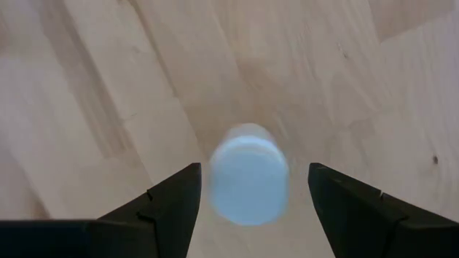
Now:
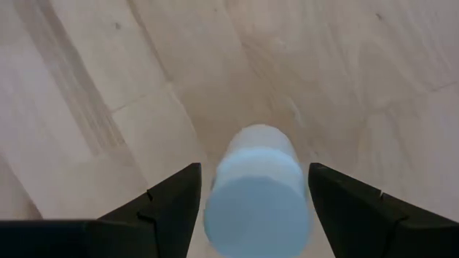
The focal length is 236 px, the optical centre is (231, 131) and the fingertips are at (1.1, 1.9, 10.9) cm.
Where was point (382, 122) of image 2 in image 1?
[348, 136]
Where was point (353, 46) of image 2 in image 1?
[326, 77]
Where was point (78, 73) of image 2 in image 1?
[96, 86]
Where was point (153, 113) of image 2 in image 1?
[161, 122]
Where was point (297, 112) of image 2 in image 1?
[283, 127]
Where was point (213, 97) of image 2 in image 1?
[214, 111]
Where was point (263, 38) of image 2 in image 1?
[257, 66]
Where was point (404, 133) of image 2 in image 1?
[365, 145]
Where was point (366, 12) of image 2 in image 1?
[336, 52]
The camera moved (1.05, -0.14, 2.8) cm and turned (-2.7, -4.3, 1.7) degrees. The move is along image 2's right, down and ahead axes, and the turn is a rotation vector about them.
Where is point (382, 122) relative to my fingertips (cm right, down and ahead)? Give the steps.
Same point in image 1: (348, 136)
Lens distortion: small
With the camera's turn undone = (348, 136) rotated by (2.7, 4.3, -1.7) degrees = (371, 121)
Shift in x = 371 - 382 = -11 px
Pixels from centre = 371 - 231 = 140 px
Depth = (focal length * move right - pixels from centre * move ahead) / shift = (236 * 1.05 - 140 * 2.8) / (-11) = (247.8 - 392) / (-11) = -144.2 / (-11) = 13.1 cm
Right of the camera = (x - centre x) * depth / focal length = (382 - 231) * 13.1 / 236 = 8.4 cm
Down from the camera = (y - centre y) * depth / focal length = (122 - 131) * 13.1 / 236 = -0.5 cm
From the fingertips = (right, down, depth) - fingertips = (8.4, -0.5, 13.1) - (1.1, 1.9, 10.9) = (7.3, -2.4, 2.2) cm
Between the fingers? no
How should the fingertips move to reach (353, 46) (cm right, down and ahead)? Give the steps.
Same point in image 1: (326, 77)
Lens distortion: small
With the camera's turn undone = (326, 77) rotated by (2.7, 4.3, -1.7) degrees = (347, 60)
Shift in y = 60 - 46 = 14 px
Pixels from centre = 60 - 131 = -71 px
Depth = (focal length * move down - pixels from centre * move ahead) / shift = (236 * (-0.14) - (-71) * 2.8) / 14 = (-33.04 - (-198.8)) / 14 = 165.76 / 14 = 11.8 cm
Right of the camera = (x - centre x) * depth / focal length = (353 - 231) * 11.8 / 236 = 6.1 cm
Down from the camera = (y - centre y) * depth / focal length = (46 - 131) * 11.8 / 236 = -4.3 cm
From the fingertips = (right, down, depth) - fingertips = (6.1, -4.3, 11.8) - (1.1, 1.9, 10.9) = (5.0, -6.2, 0.9) cm
Between the fingers? no
